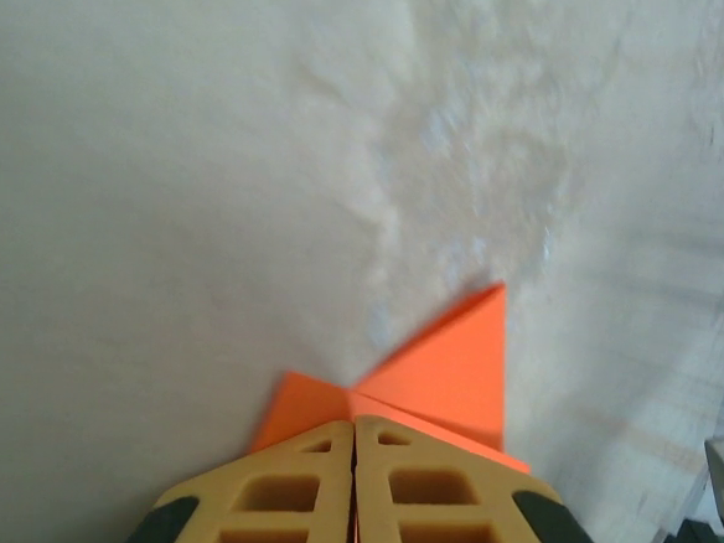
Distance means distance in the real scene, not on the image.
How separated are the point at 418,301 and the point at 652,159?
0.147 metres

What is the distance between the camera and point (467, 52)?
0.095 meters

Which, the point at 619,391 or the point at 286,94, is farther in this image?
the point at 619,391

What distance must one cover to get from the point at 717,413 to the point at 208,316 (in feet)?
2.302

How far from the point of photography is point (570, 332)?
0.564 feet

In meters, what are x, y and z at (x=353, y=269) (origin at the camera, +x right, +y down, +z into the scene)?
(-0.001, 0.000, 0.086)

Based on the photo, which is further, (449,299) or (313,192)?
(449,299)

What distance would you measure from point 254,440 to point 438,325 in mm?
49

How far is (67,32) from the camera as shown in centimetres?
4.8

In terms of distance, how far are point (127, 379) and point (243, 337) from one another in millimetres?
17

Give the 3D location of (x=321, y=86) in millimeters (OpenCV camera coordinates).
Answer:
(-6, -28, 72)

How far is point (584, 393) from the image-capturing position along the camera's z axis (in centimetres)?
19.9

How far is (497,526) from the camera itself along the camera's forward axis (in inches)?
2.27

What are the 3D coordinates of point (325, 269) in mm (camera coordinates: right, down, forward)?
(-6, 0, 81)

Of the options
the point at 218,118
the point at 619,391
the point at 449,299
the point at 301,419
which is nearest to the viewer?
the point at 218,118

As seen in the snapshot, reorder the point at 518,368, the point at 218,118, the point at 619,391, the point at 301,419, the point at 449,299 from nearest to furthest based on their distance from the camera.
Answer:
the point at 218,118
the point at 301,419
the point at 449,299
the point at 518,368
the point at 619,391

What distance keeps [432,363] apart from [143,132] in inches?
3.01

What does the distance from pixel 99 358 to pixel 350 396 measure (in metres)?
0.047

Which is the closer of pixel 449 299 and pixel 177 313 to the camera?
pixel 177 313

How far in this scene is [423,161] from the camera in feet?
0.304

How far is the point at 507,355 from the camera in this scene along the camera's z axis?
0.456 ft

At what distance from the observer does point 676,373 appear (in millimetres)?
336

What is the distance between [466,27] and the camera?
9.3cm
